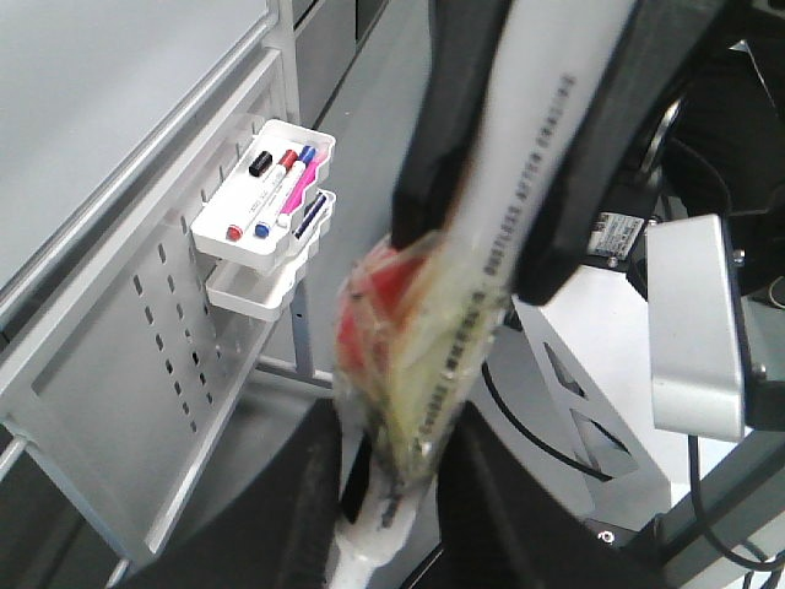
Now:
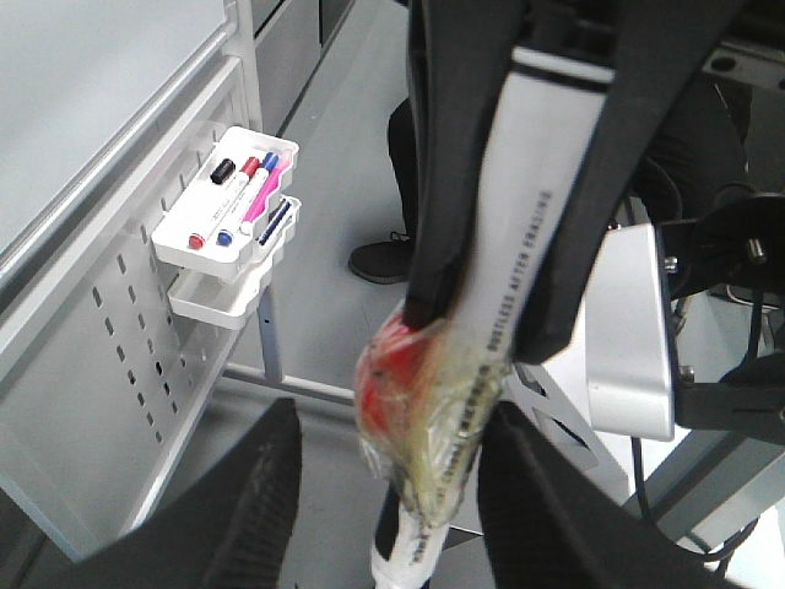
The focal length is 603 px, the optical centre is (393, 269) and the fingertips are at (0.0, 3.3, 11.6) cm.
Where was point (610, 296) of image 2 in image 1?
[674, 288]
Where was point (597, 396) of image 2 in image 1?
[662, 393]
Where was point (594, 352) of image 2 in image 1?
[658, 347]
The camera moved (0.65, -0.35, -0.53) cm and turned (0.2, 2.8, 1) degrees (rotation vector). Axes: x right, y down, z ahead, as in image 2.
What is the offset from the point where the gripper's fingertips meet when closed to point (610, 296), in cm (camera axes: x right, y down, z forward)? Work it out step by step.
Match in image 1: (674, 288)
Lens distortion: small
Corrected for the turn = (674, 288) rotated by (-0.2, -2.8, -1) degrees = (639, 285)
Shift in x = 639 - 610 = 29 px
Pixels from centre = 639 - 393 = 246 px
Depth = (focal length × move right - pixels from centre × move ahead) / shift = (603 × 0.65 - 246 × (-0.53)) / 29 = (391.95 - (-130.38)) / 29 = 522.33 / 29 = 18.0 cm
Right of the camera = (x - centre x) × depth / focal length = (610 - 393) × 18.0 / 603 = 6.5 cm
Down from the camera = (y - centre y) × depth / focal length = (296 - 269) × 18.0 / 603 = 0.8 cm
From the fingertips = (right, down, depth) - fingertips = (6.5, 0.8, 18.0) - (0.0, 3.3, 11.6) = (6.5, -2.5, 6.4) cm
Between the fingers? no
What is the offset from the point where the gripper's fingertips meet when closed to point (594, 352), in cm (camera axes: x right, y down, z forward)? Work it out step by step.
Match in image 1: (658, 347)
Lens distortion: small
Corrected for the turn = (658, 347) rotated by (-0.2, -2.8, -1) degrees = (625, 343)
Shift in x = 625 - 594 = 31 px
Pixels from centre = 625 - 393 = 232 px
Depth = (focal length × move right - pixels from centre × move ahead) / shift = (603 × 0.65 - 232 × (-0.53)) / 31 = (391.95 - (-122.96)) / 31 = 514.91 / 31 = 16.6 cm
Right of the camera = (x - centre x) × depth / focal length = (594 - 393) × 16.6 / 603 = 5.5 cm
Down from the camera = (y - centre y) × depth / focal length = (352 - 269) × 16.6 / 603 = 2.3 cm
From the fingertips = (right, down, depth) - fingertips = (5.5, 2.3, 16.6) - (0.0, 3.3, 11.6) = (5.5, -1.0, 5.0) cm
Between the fingers? no
